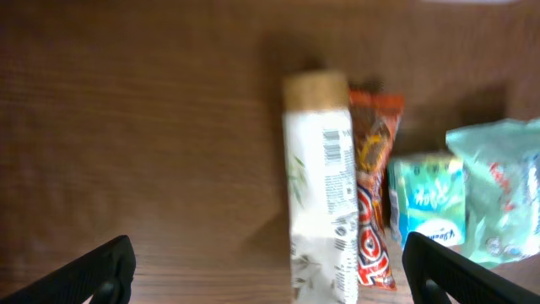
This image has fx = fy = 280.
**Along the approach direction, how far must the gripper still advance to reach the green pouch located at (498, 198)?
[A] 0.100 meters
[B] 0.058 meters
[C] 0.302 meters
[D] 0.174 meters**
A

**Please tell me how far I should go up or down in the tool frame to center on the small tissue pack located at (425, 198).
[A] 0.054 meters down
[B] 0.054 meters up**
A

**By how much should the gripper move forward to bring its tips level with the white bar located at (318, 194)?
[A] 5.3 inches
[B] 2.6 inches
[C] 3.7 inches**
C

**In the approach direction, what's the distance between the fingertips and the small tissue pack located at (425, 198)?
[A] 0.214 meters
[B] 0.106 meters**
B

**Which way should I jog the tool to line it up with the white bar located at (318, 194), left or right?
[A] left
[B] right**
B

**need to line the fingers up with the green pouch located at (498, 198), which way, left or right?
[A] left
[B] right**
B

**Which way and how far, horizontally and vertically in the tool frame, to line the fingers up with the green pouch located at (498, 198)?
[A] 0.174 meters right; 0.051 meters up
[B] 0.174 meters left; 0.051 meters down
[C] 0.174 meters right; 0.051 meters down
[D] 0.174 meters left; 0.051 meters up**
C

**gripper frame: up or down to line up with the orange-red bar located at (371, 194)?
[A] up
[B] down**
B

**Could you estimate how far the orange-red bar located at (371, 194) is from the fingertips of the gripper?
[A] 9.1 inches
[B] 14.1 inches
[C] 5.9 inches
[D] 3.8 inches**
C

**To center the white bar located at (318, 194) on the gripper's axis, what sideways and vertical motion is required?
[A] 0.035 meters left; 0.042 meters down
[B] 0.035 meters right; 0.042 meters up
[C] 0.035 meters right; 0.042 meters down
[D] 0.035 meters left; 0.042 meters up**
C

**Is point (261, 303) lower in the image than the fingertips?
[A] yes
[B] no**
A

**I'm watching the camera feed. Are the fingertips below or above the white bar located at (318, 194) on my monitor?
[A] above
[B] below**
B

